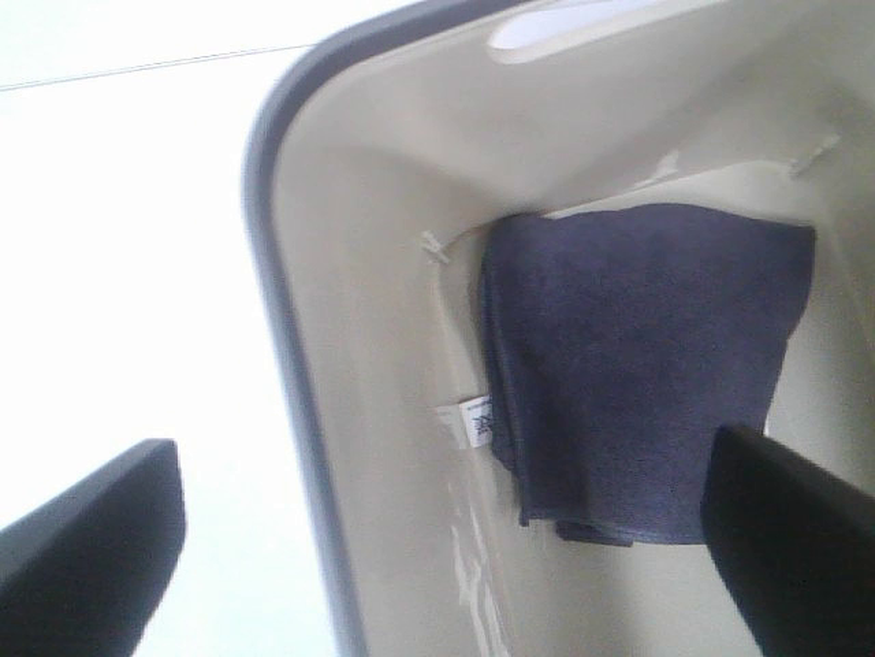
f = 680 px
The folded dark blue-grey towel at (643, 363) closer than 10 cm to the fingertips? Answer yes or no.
no
